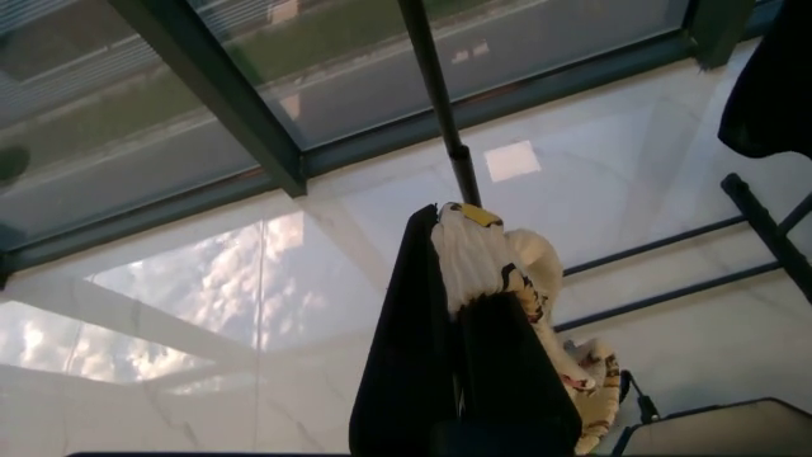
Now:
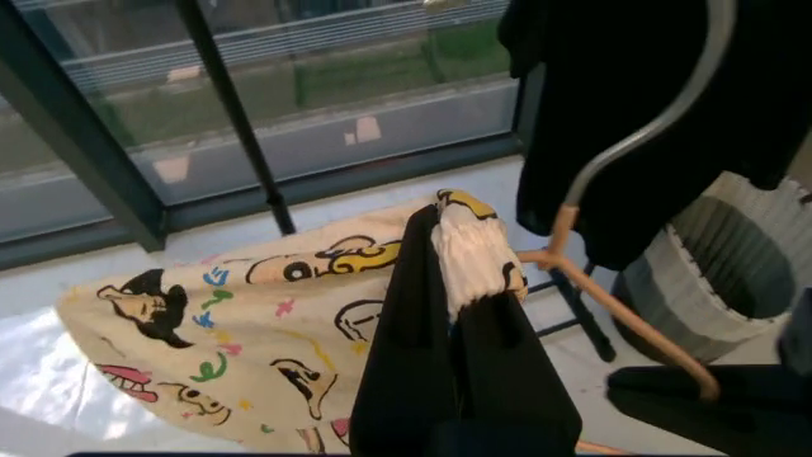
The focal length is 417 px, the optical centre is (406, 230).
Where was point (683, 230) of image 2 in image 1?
out of view
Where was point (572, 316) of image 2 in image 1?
[773, 259]
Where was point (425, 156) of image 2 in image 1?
[570, 73]
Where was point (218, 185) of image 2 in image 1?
[349, 127]
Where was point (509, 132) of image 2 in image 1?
[677, 30]
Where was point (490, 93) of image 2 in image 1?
out of view
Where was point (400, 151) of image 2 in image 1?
[539, 70]
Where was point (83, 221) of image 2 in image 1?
[234, 171]
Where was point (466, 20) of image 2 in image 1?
out of view
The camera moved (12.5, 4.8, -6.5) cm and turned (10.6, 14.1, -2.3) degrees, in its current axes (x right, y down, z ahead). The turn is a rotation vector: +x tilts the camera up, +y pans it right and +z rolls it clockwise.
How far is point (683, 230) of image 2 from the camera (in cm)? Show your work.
In image 1: out of view, so can't triangulate
Depth by eye ≈ 125.5 cm
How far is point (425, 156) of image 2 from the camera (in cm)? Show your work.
In image 1: (570, 73)
Lens distortion: small
Corrected for the turn = (570, 73) rotated by (-10.6, -14.1, 2.3) degrees = (459, 167)
Parallax in x = 459 - 425 = 34 px
Pixels from centre = 459 - 406 = 53 px
Depth = (focal length · move right - pixels from centre · move ahead) / parallax = (417 · 12.5 - 53 · (-6.5)) / 34 = (5212.5 - (-344.5)) / 34 = 5557 / 34 = 163.4 cm
